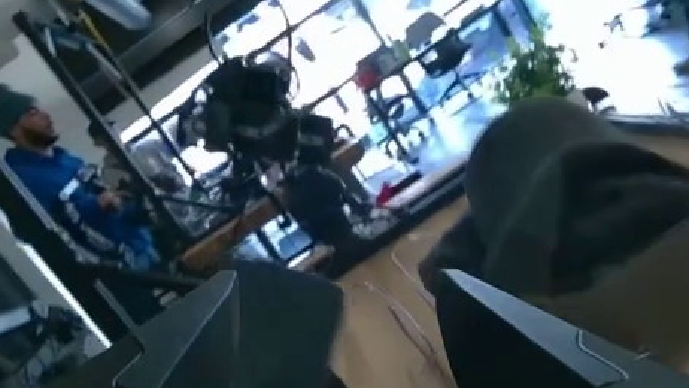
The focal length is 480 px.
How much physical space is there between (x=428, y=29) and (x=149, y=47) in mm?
2361

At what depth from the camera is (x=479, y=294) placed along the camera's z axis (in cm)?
9.2

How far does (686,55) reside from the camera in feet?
9.94

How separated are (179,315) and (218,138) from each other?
50.0 centimetres

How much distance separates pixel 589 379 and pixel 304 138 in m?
0.53

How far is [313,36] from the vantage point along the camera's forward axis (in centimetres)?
417.4

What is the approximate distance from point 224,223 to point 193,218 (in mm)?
284

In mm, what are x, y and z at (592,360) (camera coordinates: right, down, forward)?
(34, 23, 68)

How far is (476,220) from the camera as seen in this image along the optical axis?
395 mm

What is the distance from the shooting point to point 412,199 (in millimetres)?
798

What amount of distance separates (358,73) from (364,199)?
141.15 inches

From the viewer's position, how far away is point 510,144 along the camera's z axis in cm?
40.1

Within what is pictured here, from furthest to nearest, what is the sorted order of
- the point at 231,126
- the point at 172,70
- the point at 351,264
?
the point at 172,70 > the point at 351,264 > the point at 231,126

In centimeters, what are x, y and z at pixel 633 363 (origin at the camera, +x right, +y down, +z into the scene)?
(3.9, 2.3, 6.8)

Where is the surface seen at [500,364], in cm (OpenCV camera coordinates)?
(2.6, 2.8, 8.2)

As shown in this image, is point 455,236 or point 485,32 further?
point 485,32

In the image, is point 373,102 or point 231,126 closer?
point 231,126

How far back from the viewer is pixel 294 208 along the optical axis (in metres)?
0.70

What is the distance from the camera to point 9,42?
3.29 meters

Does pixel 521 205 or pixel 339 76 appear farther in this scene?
pixel 339 76

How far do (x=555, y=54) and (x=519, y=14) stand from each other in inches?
156.47

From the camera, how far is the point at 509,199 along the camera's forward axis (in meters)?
0.37

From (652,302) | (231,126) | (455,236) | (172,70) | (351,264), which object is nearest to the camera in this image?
(652,302)
